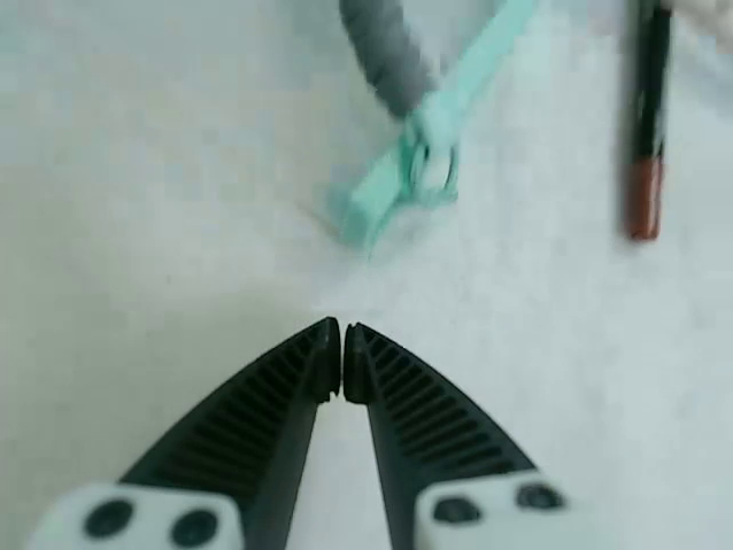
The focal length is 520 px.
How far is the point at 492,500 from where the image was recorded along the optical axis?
0.074m

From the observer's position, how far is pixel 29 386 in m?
0.150

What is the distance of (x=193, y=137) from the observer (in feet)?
0.566

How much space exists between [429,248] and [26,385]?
0.126m

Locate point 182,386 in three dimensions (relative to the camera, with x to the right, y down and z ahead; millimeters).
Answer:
(-54, 33, 153)

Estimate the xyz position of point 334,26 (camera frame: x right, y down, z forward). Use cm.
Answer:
(-1.1, -8.9, 18.7)

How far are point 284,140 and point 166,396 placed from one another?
0.089 m

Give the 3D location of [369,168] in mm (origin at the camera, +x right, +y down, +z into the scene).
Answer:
(1, -36, 176)

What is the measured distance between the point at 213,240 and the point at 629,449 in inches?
5.70

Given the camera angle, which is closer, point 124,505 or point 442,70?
point 124,505

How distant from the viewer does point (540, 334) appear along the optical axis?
6.54 inches

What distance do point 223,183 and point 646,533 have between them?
16.9 centimetres

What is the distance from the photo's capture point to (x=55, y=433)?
0.482 feet

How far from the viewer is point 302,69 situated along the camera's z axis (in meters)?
0.181

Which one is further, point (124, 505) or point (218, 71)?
point (218, 71)

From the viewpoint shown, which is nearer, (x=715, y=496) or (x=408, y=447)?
(x=408, y=447)

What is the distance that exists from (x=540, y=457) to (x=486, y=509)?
94 millimetres

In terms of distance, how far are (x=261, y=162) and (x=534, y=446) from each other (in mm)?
125

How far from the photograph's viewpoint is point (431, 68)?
0.185m

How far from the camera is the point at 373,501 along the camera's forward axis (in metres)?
0.148

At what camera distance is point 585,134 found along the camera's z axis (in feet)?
0.608
